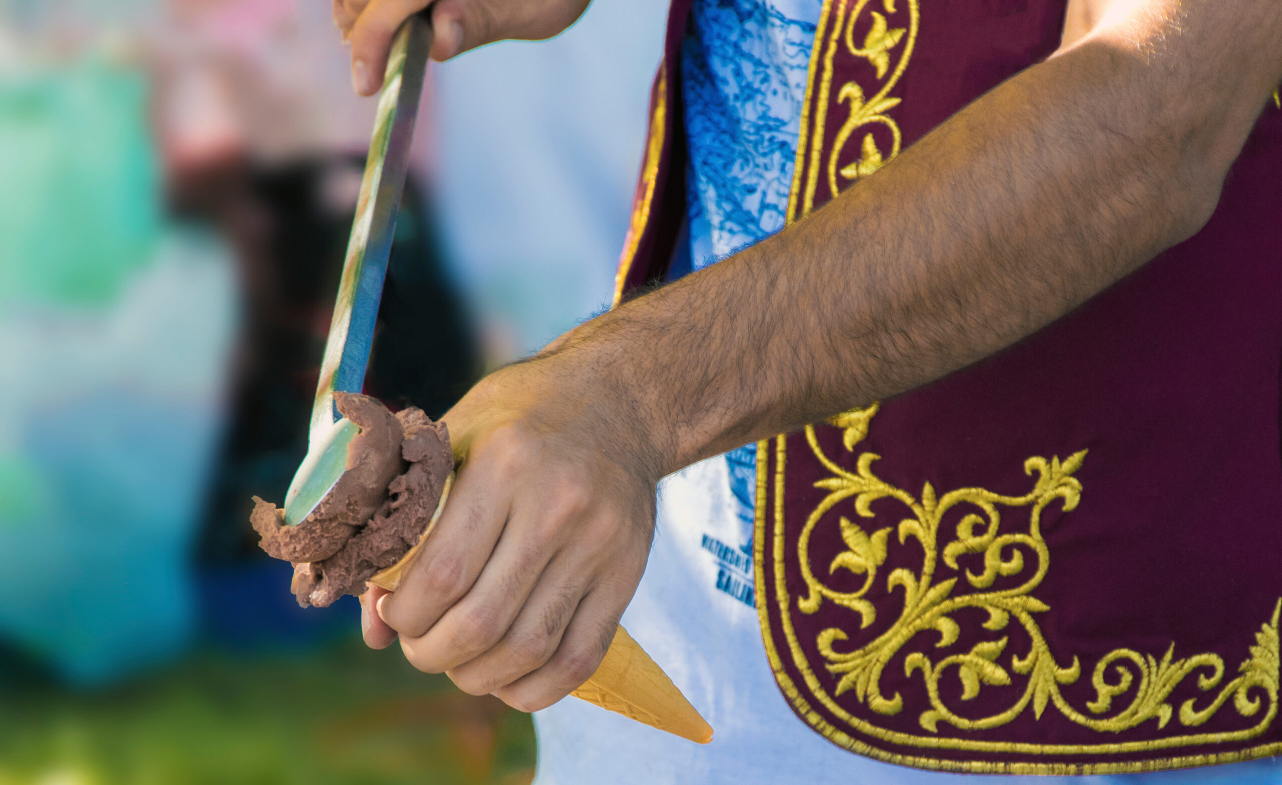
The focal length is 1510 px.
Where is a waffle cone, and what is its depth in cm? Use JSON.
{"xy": [610, 678], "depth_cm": 54.7}
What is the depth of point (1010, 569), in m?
0.66
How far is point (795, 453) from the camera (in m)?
0.69
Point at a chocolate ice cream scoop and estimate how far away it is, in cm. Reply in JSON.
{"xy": [363, 503], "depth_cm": 46.0}
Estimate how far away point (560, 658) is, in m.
0.49
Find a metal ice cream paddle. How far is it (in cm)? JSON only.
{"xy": [362, 272], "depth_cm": 57.2}
